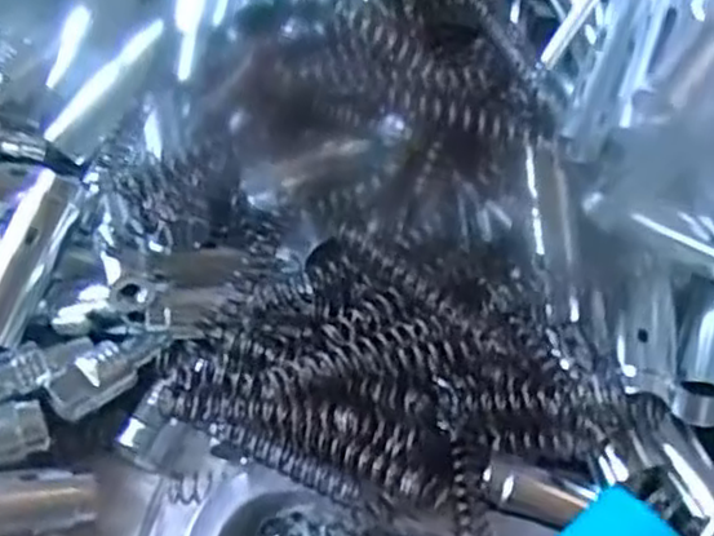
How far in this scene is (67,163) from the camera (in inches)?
15.54

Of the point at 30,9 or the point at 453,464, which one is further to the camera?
the point at 30,9

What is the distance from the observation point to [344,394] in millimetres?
351

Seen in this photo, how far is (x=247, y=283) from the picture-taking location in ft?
1.173

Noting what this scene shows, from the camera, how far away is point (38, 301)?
37.0 cm

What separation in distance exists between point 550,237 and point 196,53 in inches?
6.50

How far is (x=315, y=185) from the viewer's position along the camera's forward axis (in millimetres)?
361

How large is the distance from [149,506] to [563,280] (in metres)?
0.183

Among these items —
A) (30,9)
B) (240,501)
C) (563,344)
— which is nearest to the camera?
(240,501)

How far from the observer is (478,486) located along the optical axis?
1.065ft

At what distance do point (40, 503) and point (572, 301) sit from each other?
21.3 cm

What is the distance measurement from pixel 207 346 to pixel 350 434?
68mm

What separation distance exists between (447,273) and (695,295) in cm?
10.4

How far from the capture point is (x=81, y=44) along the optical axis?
1.306 feet

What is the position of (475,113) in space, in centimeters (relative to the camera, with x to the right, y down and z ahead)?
(4.6, -6.1, 36.5)

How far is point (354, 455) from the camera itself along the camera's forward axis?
34.1 cm

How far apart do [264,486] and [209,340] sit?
0.216ft

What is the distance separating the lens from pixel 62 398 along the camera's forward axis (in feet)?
1.173

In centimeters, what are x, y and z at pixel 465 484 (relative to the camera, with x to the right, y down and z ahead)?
(3.7, 7.5, 32.4)

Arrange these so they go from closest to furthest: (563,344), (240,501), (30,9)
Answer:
(240,501) → (563,344) → (30,9)

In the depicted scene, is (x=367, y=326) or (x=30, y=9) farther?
(x=30, y=9)

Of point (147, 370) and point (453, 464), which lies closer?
point (453, 464)

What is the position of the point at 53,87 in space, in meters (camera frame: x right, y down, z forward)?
(-0.130, -0.077, 0.397)
